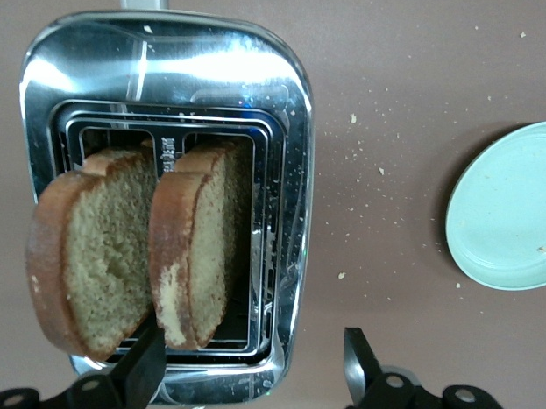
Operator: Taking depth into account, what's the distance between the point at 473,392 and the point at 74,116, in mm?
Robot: about 199 mm
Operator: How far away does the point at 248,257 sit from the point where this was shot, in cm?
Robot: about 22.7 cm
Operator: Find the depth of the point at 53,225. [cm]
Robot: about 14.7 cm
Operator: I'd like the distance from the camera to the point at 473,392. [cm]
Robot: about 9.6 cm
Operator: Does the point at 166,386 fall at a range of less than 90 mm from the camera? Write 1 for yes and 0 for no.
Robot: 0
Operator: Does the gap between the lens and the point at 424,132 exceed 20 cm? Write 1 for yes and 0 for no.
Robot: 1
